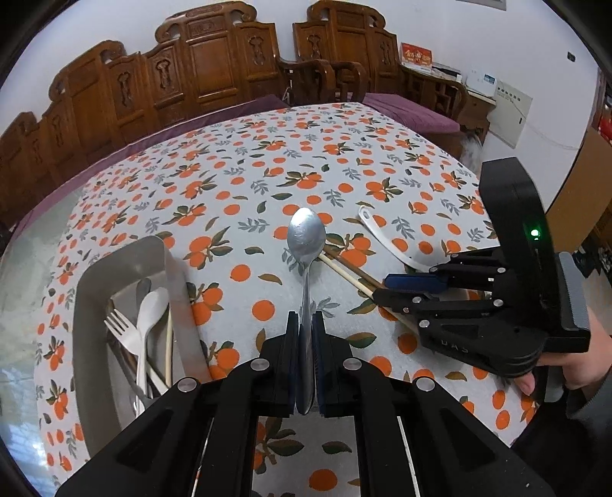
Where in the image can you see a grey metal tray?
(88, 306)

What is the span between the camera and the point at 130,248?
0.626 ft

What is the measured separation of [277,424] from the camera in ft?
0.48

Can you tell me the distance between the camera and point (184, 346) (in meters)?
0.14

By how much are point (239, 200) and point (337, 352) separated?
0.866 feet

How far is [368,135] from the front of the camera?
440mm

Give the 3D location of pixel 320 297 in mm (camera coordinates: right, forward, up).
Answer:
(14, 216, -34)

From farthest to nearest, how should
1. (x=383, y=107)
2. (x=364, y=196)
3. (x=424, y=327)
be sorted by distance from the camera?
1. (x=383, y=107)
2. (x=364, y=196)
3. (x=424, y=327)

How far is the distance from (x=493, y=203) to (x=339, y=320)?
15.7cm

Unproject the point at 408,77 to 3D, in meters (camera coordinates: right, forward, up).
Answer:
(0.646, 1.038, 1.145)

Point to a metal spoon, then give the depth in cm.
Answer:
[306, 237], 19.0 cm

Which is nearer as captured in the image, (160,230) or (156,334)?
(156,334)

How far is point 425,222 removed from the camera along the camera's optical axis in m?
0.28

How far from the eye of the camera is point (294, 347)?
0.09m

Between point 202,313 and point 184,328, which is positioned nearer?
point 184,328

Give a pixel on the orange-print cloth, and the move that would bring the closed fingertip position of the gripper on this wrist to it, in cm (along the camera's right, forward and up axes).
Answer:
(268, 161), offset (-6.2, 23.6, 20.1)

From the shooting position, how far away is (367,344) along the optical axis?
187mm

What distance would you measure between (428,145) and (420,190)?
0.22m

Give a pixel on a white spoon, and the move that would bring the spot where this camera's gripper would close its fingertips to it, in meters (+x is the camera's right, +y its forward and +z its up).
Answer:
(149, 314), offset (-0.143, 0.048, -0.015)

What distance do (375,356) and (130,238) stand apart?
338mm

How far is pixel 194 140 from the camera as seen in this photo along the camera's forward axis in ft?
1.49

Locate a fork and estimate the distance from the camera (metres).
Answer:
[121,325], 0.168 metres
